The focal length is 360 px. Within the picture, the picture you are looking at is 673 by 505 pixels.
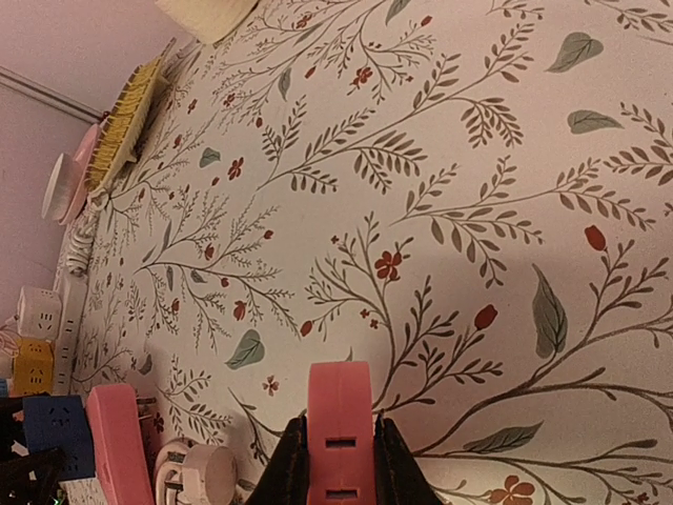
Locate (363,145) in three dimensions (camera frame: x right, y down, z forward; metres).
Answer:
(0.013, -0.053, 0.176)

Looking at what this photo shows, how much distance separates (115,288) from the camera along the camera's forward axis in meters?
0.330

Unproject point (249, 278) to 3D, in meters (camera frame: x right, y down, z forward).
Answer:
(-0.051, 0.016, 0.202)

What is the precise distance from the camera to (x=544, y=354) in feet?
0.349

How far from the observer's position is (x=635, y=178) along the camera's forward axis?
9.8 cm

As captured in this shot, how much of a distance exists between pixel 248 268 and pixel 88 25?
528 millimetres

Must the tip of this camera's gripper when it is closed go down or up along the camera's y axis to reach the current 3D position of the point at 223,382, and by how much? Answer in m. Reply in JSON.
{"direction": "down", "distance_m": 0.026}

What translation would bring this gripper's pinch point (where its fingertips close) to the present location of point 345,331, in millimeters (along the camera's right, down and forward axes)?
(2, -16, 63)

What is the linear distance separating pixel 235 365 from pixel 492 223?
154 millimetres

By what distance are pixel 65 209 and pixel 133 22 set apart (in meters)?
0.321

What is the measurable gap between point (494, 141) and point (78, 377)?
0.519m

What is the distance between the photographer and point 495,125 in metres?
0.137

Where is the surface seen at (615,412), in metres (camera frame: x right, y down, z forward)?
(0.092, 0.054, 0.086)

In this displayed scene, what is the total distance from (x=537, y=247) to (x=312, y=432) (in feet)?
0.322

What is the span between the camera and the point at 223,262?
220mm

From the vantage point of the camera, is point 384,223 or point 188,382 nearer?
point 384,223

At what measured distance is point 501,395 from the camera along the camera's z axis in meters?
0.111

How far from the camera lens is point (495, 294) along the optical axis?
12.2 cm

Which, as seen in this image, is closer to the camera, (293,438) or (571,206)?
(293,438)

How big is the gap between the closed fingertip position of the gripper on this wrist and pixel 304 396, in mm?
71

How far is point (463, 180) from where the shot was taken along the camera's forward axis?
0.461 feet

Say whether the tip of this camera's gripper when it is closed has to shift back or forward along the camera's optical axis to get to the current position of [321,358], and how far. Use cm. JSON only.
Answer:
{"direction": "forward", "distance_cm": 6.7}

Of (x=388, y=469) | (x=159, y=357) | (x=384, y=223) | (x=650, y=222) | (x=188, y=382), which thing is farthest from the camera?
(x=159, y=357)

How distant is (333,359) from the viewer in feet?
0.511

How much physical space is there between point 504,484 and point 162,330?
24.6cm

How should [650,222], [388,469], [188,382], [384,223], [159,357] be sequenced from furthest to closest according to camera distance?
[159,357] → [188,382] → [384,223] → [650,222] → [388,469]

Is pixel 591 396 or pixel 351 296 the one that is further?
pixel 351 296
